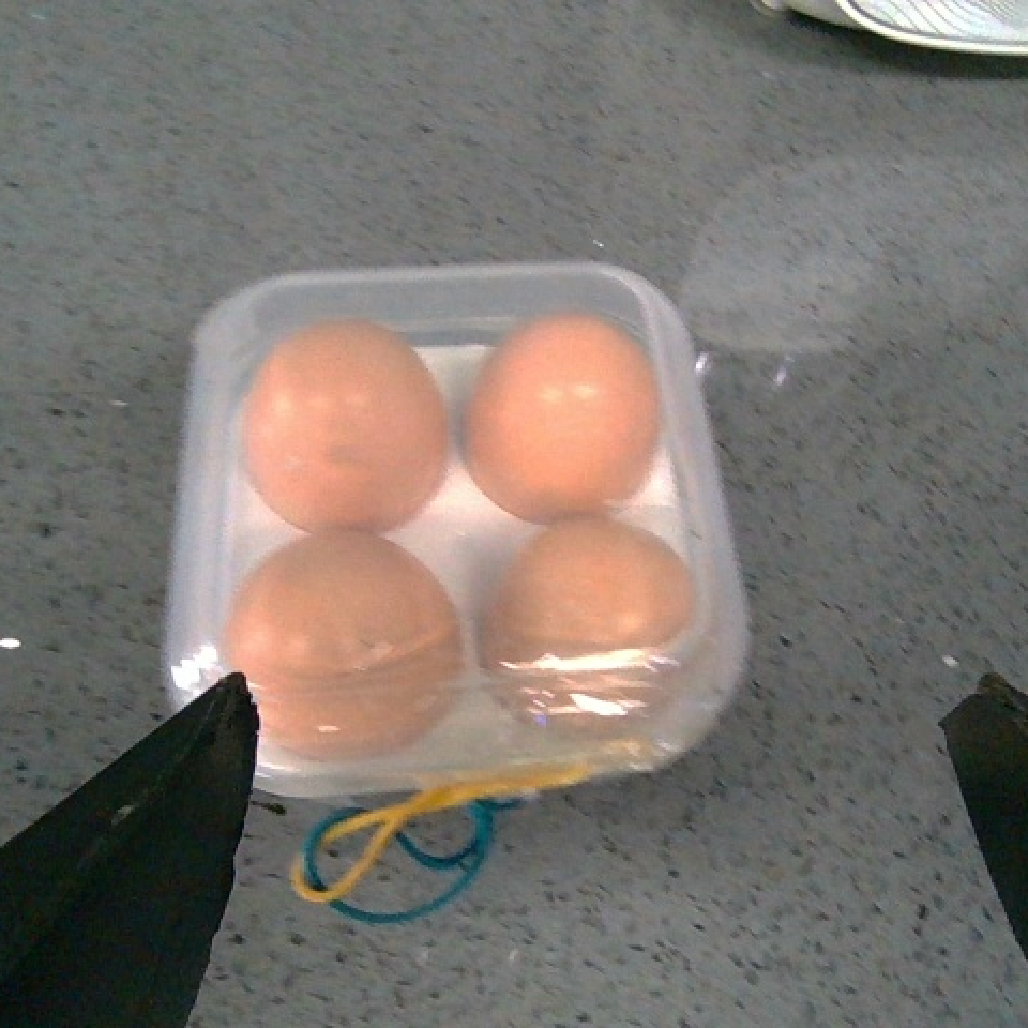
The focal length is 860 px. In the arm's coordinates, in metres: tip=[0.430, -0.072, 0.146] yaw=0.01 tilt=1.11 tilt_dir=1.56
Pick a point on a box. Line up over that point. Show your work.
Box: pixel (236, 540)
Where the gripper would land: (538, 872)
Offset right in the image ~ -0.056 m
Offset up in the image ~ 0.040 m
Image right, in the arm's axes = (cos(yaw), sin(yaw)) = (cos(0.01), sin(0.01)) = (1.000, 0.010)
Image up, in the arm's axes = (-sin(yaw), cos(yaw)) = (-0.010, 1.000)
Move = offset right * image right + offset up * image up = -0.056 * (1.000, 0.010) + 0.040 * (-0.010, 1.000) = (-0.056, 0.039) m
Target = tip + move = (0.430, -0.072) + (-0.056, 0.039) = (0.374, -0.033) m
Length of the move = sqrt((-0.056)**2 + 0.039**2) = 0.068 m
Already lined up (within 0.02 m)? 0.068 >= 0.02, so no
